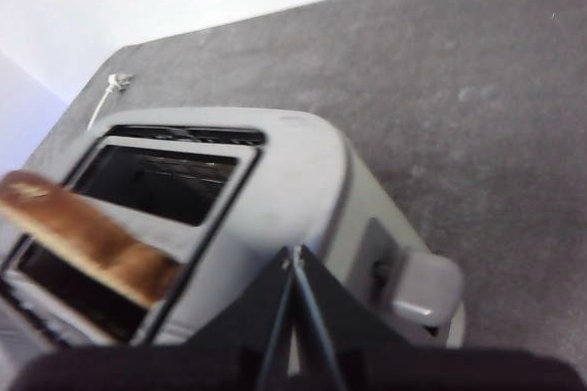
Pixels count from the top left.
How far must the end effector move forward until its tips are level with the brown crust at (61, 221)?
Approximately 6 centimeters

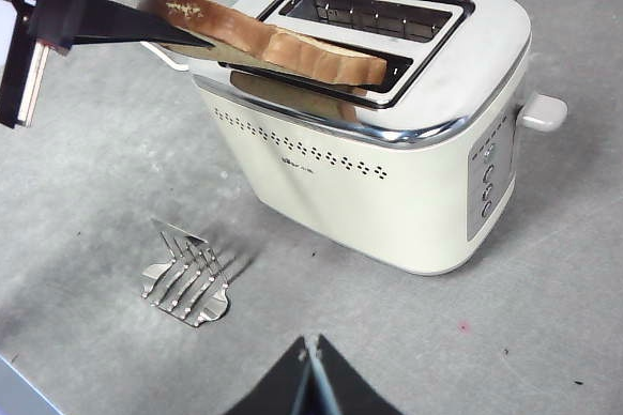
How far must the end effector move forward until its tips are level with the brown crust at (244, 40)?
Approximately 20 centimeters

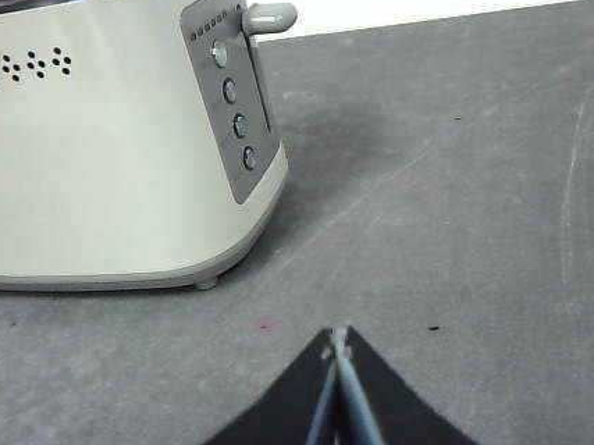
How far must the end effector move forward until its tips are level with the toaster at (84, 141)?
Approximately 20 centimeters

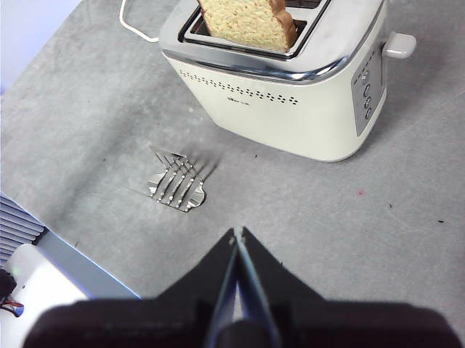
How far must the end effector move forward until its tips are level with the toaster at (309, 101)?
Approximately 23 centimeters

